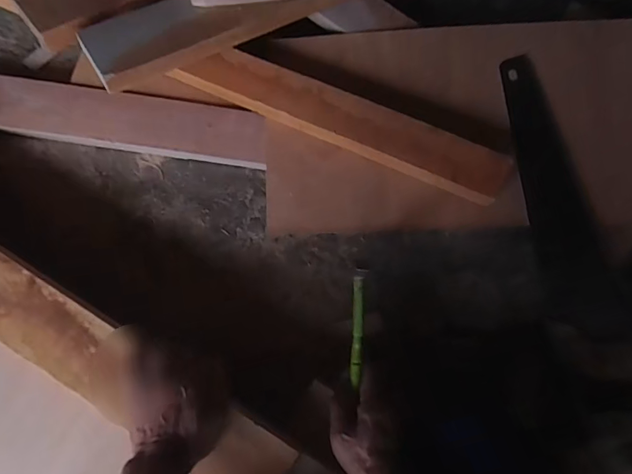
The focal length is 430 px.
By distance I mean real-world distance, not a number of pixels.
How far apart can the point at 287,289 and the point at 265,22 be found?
36.1cm

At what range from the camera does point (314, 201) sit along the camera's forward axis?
23.42 inches

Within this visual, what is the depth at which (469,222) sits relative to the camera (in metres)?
0.556

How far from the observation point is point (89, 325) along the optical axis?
20.01 inches

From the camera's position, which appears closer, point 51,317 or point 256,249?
point 51,317

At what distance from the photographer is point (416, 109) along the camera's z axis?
23.50 inches

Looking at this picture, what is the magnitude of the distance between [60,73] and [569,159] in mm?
747

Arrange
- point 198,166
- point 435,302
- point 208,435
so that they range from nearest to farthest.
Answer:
1. point 208,435
2. point 435,302
3. point 198,166

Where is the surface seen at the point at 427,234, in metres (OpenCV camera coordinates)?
(0.160, -0.005, 0.612)

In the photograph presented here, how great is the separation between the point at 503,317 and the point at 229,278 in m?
0.374

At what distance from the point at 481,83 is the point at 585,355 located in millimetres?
378

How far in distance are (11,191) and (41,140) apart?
0.280 feet

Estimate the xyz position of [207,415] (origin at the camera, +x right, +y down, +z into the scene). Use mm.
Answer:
(-115, 188, 464)

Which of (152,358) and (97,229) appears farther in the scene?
(97,229)

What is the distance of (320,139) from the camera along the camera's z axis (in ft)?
1.890

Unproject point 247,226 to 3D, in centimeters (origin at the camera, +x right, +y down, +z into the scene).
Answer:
(-9.7, -1.5, 61.7)

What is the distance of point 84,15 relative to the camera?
51.7cm

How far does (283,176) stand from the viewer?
0.595 metres

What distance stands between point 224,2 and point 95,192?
322 millimetres

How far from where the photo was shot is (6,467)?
20.23 inches

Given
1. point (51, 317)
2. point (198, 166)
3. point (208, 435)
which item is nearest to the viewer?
point (208, 435)

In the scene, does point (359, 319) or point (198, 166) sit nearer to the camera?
point (359, 319)

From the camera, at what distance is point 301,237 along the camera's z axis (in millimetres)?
607
